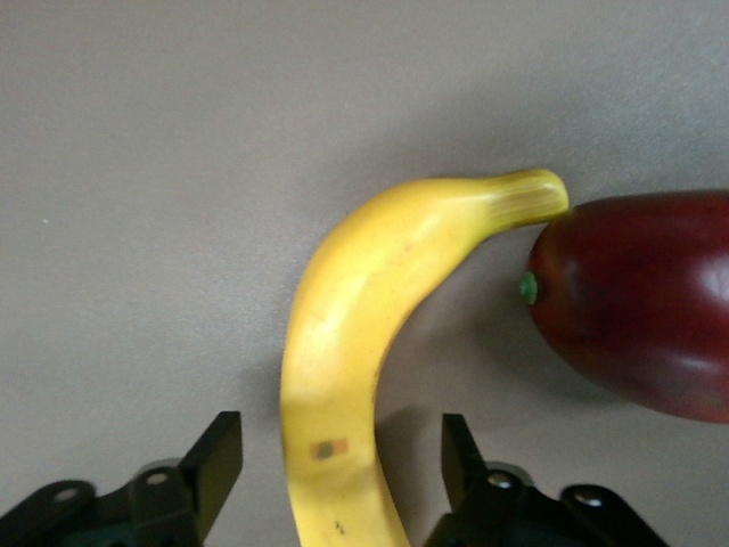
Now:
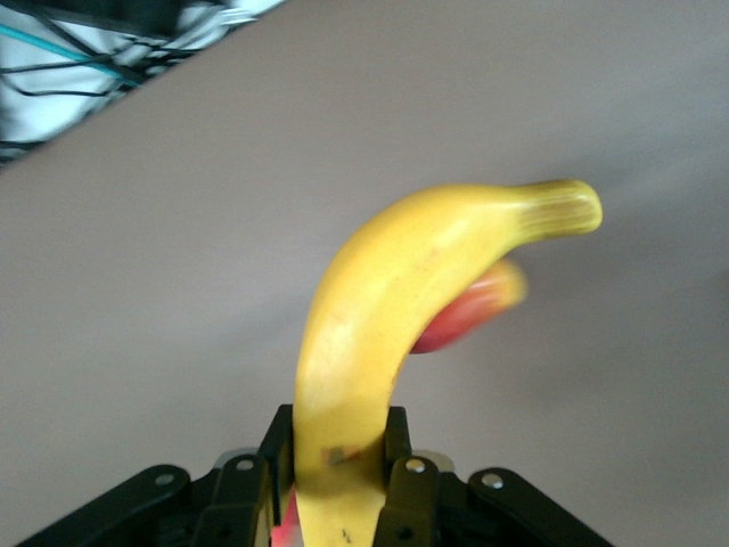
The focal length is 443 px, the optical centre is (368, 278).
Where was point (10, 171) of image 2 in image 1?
out of view
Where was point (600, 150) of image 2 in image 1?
out of view
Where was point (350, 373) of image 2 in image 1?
moved
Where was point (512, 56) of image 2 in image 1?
out of view
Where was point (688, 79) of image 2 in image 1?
out of view
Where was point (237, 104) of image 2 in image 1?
out of view
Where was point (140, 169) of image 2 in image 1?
out of view
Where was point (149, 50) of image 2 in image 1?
out of view
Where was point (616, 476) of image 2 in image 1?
out of view
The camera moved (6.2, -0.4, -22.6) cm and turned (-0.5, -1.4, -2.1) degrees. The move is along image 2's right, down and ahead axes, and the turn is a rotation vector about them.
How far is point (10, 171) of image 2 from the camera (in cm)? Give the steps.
Same point in image 1: out of view, so can't triangulate
Depth by eye ≈ 43.0 cm
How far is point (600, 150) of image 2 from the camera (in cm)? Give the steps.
Same point in image 1: out of view, so can't triangulate
Depth by eye ≈ 34.1 cm
